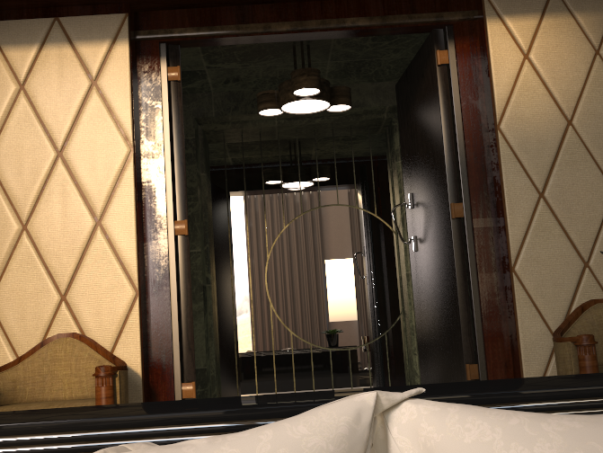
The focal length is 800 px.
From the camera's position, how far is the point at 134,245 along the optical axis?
3185 mm

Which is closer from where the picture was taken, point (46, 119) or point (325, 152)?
point (46, 119)

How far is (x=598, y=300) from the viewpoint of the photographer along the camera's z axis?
10.2ft

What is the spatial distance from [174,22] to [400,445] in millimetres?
2976

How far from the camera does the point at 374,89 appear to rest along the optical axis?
4963 millimetres

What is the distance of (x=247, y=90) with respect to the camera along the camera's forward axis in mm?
4940

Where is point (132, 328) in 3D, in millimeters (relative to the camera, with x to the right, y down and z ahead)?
(-669, 404, 3136)

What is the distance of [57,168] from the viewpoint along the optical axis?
322cm

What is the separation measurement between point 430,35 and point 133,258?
163 centimetres

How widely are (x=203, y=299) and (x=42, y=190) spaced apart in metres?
1.71

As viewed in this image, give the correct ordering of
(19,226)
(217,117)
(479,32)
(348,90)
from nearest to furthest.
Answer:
(19,226)
(479,32)
(348,90)
(217,117)

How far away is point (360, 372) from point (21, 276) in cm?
250

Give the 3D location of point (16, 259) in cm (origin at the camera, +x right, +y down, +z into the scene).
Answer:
(-114, 13, 316)

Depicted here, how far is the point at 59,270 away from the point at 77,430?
2.35 metres

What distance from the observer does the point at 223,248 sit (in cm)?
512

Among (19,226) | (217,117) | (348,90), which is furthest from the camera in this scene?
(217,117)

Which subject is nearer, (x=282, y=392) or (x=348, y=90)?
(x=348, y=90)

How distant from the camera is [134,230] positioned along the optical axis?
3194 millimetres

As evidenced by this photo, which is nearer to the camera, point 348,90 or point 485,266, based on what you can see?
point 485,266

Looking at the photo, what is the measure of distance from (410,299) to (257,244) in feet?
3.39

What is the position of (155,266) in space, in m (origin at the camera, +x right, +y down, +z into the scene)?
(-0.61, 0.17, 3.30)

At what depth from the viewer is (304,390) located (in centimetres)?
500

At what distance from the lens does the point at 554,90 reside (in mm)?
3319
